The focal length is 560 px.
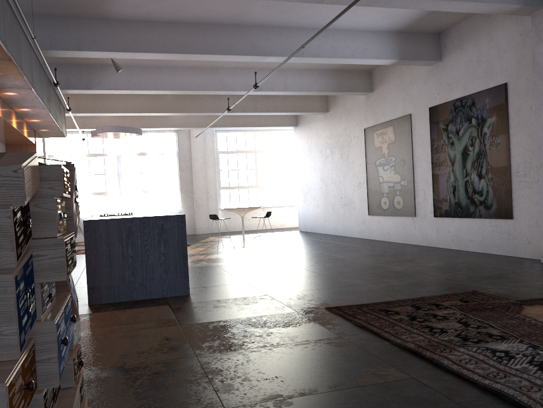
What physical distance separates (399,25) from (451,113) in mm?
1810

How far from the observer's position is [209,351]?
4100 mm

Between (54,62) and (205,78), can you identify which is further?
(205,78)

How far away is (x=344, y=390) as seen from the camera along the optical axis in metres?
3.08

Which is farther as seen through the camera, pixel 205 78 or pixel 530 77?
pixel 205 78

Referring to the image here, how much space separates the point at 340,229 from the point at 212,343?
37.4ft

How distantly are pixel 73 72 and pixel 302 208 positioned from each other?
9162 millimetres

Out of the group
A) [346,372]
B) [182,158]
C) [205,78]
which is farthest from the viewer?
[182,158]

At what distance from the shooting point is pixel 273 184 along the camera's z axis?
21.5m

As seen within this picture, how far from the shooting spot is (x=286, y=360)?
147 inches

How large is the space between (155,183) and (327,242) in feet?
28.8

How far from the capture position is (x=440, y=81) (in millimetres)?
10344

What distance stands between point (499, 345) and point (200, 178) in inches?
683

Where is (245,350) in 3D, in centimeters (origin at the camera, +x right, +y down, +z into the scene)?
(-19, 106, 405)

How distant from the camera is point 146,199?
20147mm

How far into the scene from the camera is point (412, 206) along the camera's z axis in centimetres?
1155

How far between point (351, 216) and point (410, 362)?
1127 cm

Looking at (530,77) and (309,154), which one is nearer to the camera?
(530,77)

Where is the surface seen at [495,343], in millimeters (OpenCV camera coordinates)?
(1509, 940, 3713)

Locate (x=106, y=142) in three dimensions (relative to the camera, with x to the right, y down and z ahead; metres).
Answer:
(-5.73, -2.12, 19.81)

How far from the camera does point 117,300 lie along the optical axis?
6515 mm

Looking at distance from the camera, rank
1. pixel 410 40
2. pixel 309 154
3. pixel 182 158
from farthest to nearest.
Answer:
pixel 182 158 → pixel 309 154 → pixel 410 40

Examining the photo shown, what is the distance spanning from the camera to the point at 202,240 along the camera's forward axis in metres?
16.7
